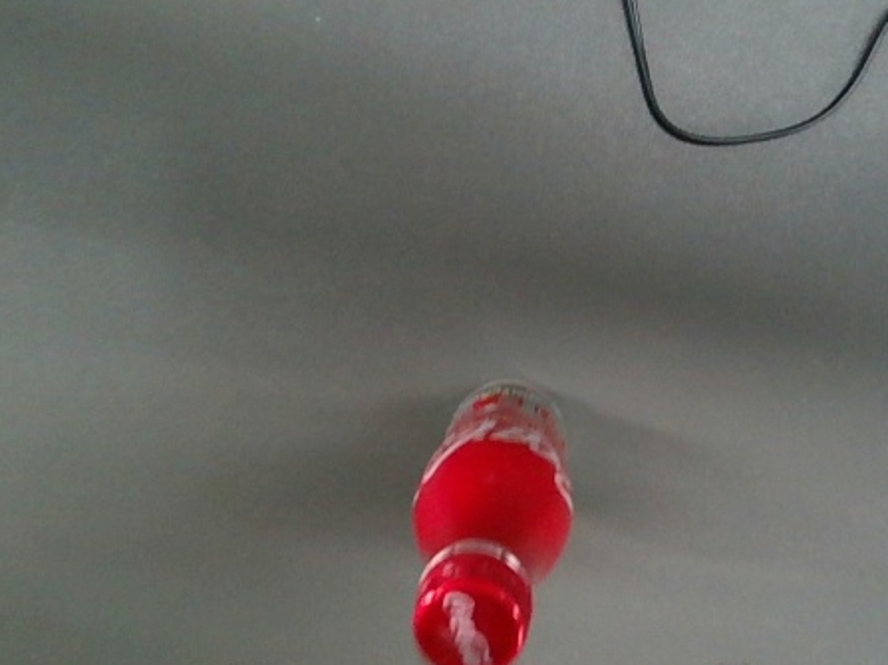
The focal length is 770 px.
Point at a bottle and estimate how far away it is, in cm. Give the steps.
Location: (493, 507)
Edges: (414, 530), (569, 530)
Span in pixels = 569 - 414 = 155 px
Physical span ≈ 4.8 cm
Depth = focal length * physical span / span in pixels = 770 * 4.8 / 155 = 23.8 cm
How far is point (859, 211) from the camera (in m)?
0.328
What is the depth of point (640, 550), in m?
0.362
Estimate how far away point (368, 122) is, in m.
0.323
